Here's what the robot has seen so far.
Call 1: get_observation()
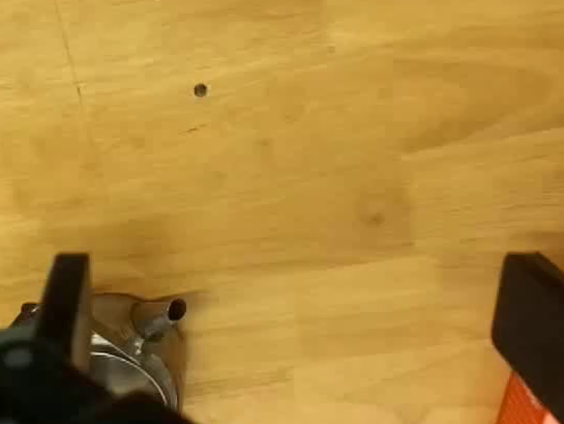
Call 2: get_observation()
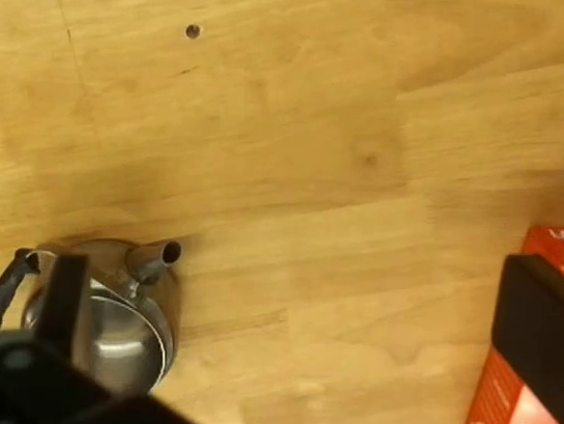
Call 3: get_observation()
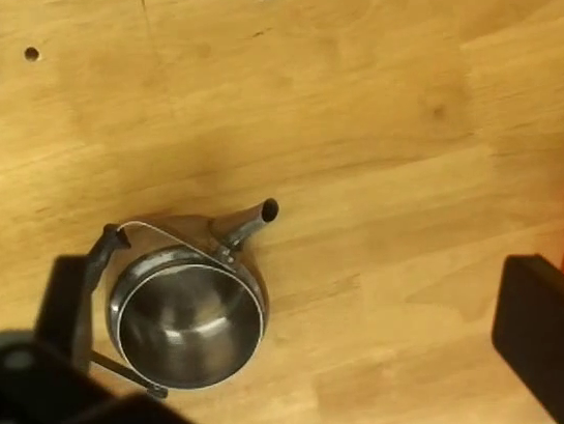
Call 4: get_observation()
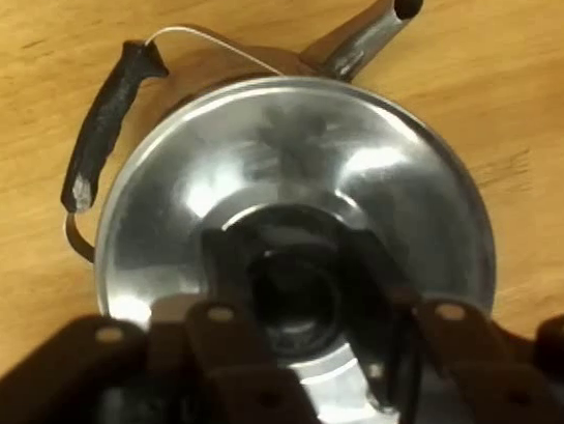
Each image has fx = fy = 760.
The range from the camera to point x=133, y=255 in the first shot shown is 541 mm.
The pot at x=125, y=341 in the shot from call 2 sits 505 mm from the camera.
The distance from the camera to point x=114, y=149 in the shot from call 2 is 519 mm.
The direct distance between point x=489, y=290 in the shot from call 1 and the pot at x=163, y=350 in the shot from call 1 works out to 234 mm.
